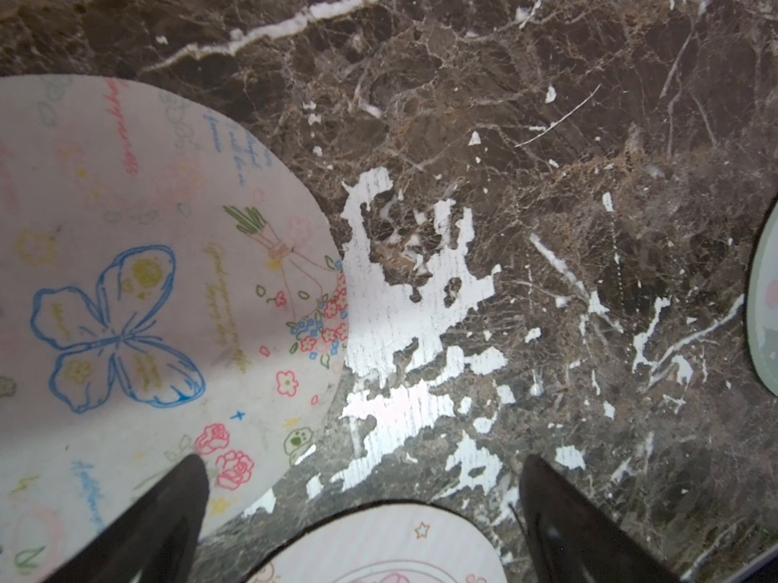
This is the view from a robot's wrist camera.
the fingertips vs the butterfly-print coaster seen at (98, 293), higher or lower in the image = lower
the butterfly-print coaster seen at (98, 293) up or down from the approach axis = up
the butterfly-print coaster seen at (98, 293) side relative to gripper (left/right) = left
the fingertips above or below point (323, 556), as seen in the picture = above
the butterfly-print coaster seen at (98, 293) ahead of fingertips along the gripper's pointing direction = 4.4 centimetres
